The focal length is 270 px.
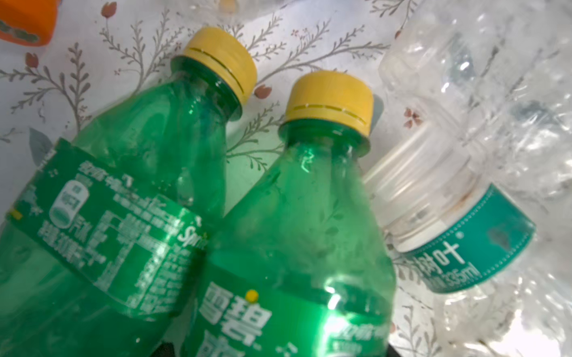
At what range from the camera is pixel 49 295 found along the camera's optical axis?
73 millimetres

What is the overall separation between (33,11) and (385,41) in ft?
0.48

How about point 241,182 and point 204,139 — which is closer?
point 204,139

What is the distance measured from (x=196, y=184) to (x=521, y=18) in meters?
0.11

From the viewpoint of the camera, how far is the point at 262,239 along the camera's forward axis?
70 millimetres

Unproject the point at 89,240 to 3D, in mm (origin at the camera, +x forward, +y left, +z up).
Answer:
(75, 57, -17)

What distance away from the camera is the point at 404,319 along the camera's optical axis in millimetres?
122

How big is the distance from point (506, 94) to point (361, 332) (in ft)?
0.28

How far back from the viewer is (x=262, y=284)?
64 mm

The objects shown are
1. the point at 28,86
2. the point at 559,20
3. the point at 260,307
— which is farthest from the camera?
the point at 28,86

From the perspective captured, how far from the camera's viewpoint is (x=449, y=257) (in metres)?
0.09

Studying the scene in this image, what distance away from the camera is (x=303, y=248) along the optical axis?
6.8 centimetres

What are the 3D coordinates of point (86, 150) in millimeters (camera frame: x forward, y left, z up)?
(88, 66, 8)

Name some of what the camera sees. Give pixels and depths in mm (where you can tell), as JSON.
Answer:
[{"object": "green bottle", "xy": [287, 295], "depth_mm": 62}, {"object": "teal-labelled clear bottle", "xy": [463, 245]}]

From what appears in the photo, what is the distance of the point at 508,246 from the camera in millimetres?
86

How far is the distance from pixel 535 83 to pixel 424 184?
0.04 m

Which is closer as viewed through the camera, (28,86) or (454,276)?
(454,276)

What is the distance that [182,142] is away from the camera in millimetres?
92
